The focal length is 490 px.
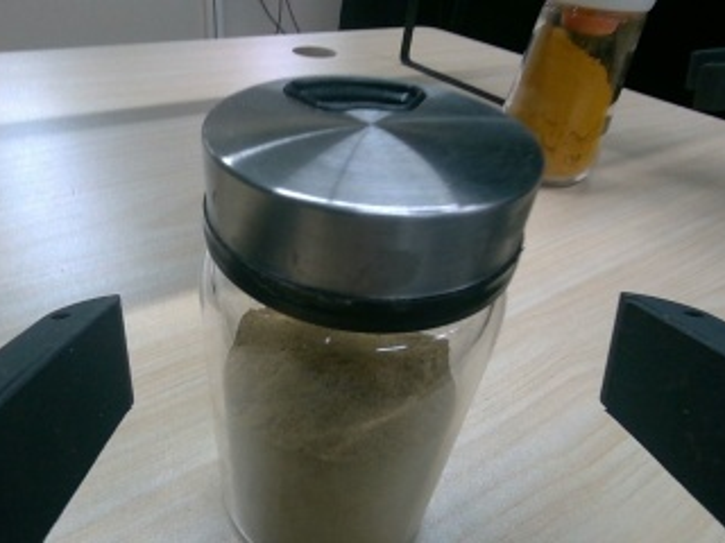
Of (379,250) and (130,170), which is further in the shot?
(130,170)

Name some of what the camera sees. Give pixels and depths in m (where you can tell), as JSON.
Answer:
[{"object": "steel lid", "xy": [365, 315], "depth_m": 0.086}, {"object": "white cap", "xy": [612, 3]}]

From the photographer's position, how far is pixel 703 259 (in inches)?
12.75

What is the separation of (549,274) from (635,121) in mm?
362

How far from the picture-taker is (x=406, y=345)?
9.2 cm

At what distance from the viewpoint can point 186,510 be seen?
153mm

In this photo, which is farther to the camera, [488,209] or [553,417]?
[553,417]

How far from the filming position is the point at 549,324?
24.7 cm

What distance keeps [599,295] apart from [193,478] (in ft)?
0.730

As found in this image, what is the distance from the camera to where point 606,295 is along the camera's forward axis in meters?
0.275

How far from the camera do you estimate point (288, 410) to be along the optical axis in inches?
3.96

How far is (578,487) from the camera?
179 mm

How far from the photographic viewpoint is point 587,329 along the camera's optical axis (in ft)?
0.816

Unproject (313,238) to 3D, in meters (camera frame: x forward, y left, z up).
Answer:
(0.077, 0.008, 0.005)

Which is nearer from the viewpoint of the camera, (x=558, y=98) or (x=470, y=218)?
(x=470, y=218)

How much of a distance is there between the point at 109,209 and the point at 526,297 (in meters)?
0.241

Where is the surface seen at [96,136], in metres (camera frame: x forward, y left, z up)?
(0.358, 0.203, 0.103)

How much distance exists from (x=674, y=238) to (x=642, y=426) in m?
0.297
